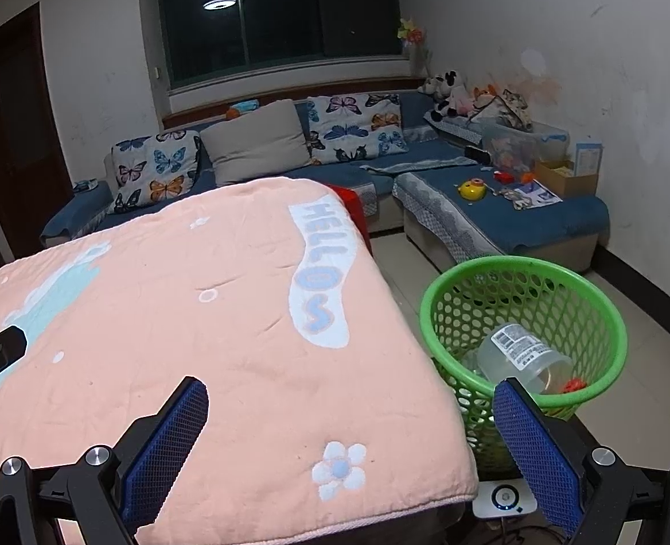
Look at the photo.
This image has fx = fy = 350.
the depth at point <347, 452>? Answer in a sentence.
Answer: Point <347, 452> has a depth from the camera of 23.7 cm.
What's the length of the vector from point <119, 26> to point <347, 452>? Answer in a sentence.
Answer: Taking depth into account, point <119, 26> and point <347, 452> are 258.7 cm apart.
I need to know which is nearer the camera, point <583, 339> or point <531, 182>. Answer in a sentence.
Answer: Looking at point <583, 339> and point <531, 182>, the camera sits closer to point <583, 339>.
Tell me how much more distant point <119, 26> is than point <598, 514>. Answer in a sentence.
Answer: Point <119, 26> is more remote from the camera than point <598, 514> by 149.5 cm.
